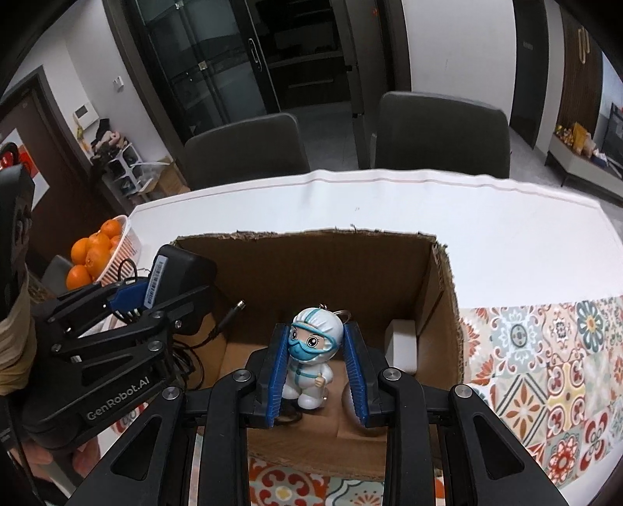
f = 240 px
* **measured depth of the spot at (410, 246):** 6 in
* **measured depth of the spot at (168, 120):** 46 in
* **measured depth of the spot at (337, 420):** 8 in
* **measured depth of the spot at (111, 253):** 15 in
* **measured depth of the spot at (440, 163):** 20 in
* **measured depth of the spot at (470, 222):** 13 in
